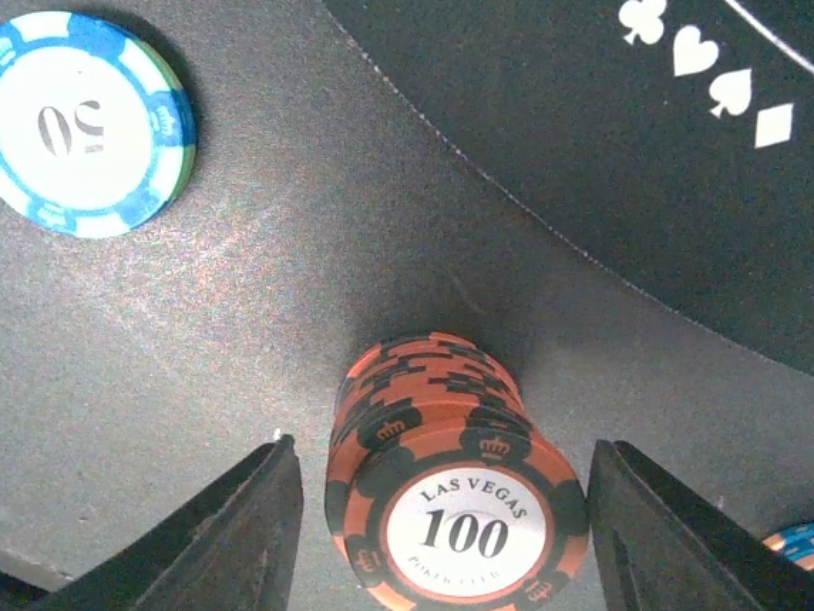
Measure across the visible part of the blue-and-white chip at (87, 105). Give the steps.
Actual size: about 3.9 cm
Edge pixels: (87, 16), (87, 237)
Apparent size = 237 - 16 = 221 px
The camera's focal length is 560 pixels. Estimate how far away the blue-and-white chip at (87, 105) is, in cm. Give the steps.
Depth = focal length * actual size / apparent size = 560 * 3.9 / 221 = 9.9 cm
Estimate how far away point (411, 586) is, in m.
0.091
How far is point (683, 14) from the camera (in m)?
0.099
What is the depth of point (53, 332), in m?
0.120
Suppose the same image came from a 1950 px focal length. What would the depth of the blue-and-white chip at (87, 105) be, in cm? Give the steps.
Depth = focal length * actual size / apparent size = 1950 * 3.9 / 221 = 34.4 cm
